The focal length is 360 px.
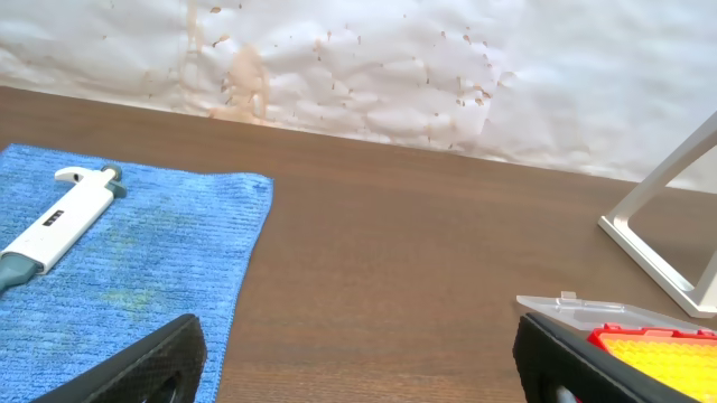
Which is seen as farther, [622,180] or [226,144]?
[622,180]

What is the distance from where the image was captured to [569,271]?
0.41m

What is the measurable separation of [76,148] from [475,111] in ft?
1.86

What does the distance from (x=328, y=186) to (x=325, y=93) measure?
0.613 ft

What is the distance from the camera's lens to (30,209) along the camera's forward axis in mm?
335

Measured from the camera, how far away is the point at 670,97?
602mm

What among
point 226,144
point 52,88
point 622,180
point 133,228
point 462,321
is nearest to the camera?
point 462,321

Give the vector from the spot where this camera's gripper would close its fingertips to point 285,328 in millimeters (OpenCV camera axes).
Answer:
(-51, 61, 184)

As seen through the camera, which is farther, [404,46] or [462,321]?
[404,46]

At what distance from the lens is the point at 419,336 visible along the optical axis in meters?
0.30

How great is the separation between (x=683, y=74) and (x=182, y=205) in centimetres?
77.4

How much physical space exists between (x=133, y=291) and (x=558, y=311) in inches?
14.67

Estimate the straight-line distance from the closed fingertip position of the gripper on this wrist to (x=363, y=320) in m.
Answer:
0.21

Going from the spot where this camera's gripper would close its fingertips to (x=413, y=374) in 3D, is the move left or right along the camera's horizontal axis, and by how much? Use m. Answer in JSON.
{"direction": "right", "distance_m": 0.046}

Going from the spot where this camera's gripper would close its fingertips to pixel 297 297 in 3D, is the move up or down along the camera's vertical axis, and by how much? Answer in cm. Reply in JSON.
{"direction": "down", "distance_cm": 4.4}

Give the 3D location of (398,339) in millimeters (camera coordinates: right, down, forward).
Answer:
(38, 109, 290)

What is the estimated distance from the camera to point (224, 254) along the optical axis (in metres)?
0.33

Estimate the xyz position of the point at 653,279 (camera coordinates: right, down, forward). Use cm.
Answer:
(35.1, 8.9, 41.9)

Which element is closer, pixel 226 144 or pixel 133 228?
pixel 133 228

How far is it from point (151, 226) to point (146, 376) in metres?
0.31

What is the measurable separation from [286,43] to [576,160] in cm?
54.2

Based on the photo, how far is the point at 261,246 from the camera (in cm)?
35.2

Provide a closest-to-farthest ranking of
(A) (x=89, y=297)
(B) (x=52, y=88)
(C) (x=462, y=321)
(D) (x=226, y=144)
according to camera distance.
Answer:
(A) (x=89, y=297), (C) (x=462, y=321), (D) (x=226, y=144), (B) (x=52, y=88)

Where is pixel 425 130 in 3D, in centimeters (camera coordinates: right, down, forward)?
(12.4, -12.2, 61.2)

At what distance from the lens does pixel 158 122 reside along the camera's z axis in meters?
0.53

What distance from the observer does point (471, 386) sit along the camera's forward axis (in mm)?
267

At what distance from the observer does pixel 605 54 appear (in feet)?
1.85
